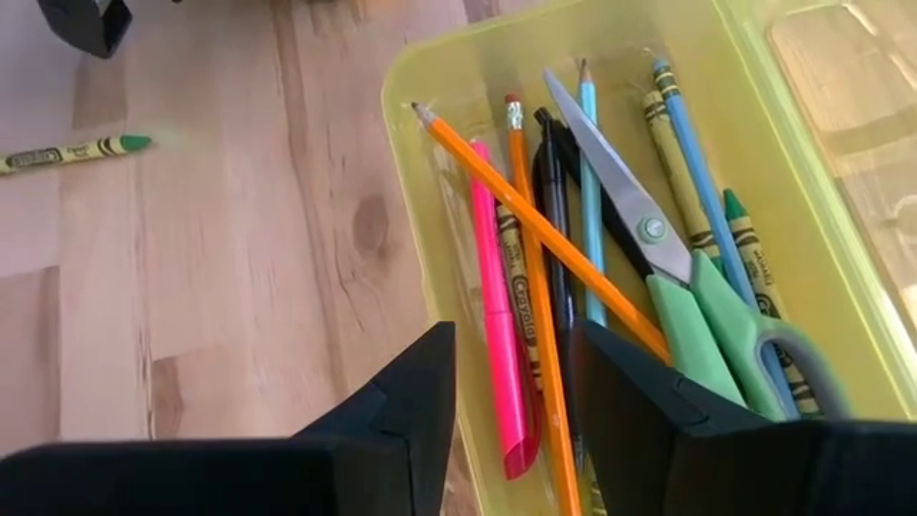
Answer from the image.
<question>From the camera's view, to which side is the green-handled scissors near (714, 328) displaced from the gripper, right or left?</question>
<answer>right</answer>
<question>If you read the image row by row starting at the top edge, which of the green-yellow crayon near (106, 148) or the green-handled scissors near (714, 328) comes up first?</question>
<answer>the green-yellow crayon</answer>
<question>Answer false or true: the green-yellow crayon near (106, 148) is to the left of the green-handled scissors near (714, 328).</question>
<answer>true</answer>
<question>When laying out callouts, which side of the green-yellow crayon near (106, 148), left or right, is nearer the gripper?</question>
<answer>right</answer>
<question>Turn the image a quarter turn counterclockwise. Which of the green-yellow crayon near (106, 148) or the green-handled scissors near (714, 328) would then be further right?</question>
<answer>the green-handled scissors</answer>
